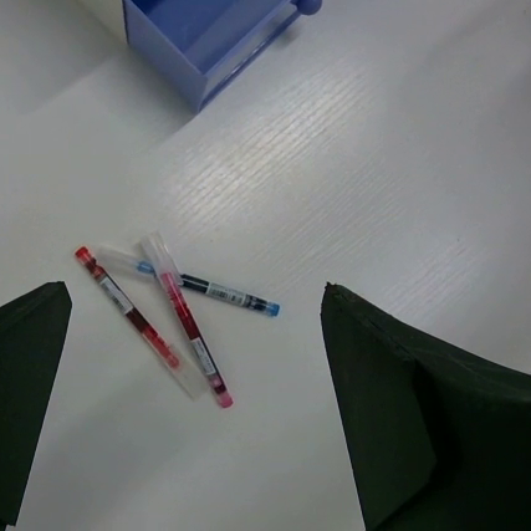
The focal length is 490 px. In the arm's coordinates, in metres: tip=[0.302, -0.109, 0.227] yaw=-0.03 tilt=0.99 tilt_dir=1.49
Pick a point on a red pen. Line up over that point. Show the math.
Red pen: at (159, 258)
Going straight down, the gripper lands at: (178, 294)
Offset right in the image ~ -0.014 m
Offset up in the image ~ 0.026 m
Image right, in the arm's axes = (cos(yaw), sin(yaw)) = (cos(-0.03), sin(-0.03)) = (1.000, -0.030)
Image up, in the arm's axes = (-sin(yaw), cos(yaw)) = (0.030, 1.000)
Move = offset right * image right + offset up * image up = -0.014 * (1.000, -0.030) + 0.026 * (0.030, 1.000) = (-0.013, 0.026) m
Target = tip + move = (0.302, -0.109) + (-0.013, 0.026) = (0.289, -0.083) m
Distance to move = sqrt((-0.013)**2 + 0.026**2) = 0.029 m
Lined up already (within 0.02 m)? 0.029 >= 0.02, so no
